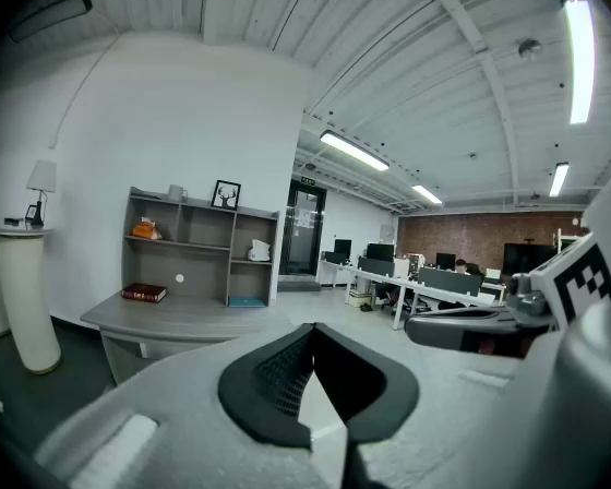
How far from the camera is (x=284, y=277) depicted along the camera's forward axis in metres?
3.843

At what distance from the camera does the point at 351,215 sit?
4.539 metres

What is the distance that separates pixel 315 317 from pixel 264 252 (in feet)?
6.169

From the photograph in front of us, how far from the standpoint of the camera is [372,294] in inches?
125.09

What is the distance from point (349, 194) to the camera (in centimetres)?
449.2

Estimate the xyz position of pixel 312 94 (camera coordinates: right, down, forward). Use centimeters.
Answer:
(5.8, -180.7, 157.2)

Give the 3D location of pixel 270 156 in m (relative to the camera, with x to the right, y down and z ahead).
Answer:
(-0.254, -0.616, 1.070)

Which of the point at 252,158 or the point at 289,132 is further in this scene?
the point at 289,132

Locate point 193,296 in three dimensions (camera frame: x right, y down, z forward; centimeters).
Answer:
(-70.1, 32.2, 90.9)

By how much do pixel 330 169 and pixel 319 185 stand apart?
0.982m

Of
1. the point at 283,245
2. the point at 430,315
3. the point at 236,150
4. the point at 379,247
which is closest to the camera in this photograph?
the point at 430,315

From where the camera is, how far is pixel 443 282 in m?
1.688

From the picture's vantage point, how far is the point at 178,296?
85.4cm

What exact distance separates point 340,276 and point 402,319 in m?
2.123

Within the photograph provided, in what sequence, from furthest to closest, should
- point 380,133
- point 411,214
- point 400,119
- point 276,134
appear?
point 411,214, point 380,133, point 400,119, point 276,134

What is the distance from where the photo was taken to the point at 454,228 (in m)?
3.641

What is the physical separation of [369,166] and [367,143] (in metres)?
0.687

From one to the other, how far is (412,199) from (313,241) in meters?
3.100

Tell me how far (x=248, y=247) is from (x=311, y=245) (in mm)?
3302

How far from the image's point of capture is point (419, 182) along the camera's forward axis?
10.415ft

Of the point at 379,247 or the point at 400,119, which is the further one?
the point at 379,247

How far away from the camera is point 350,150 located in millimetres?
1944

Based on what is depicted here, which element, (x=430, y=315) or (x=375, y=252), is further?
(x=375, y=252)
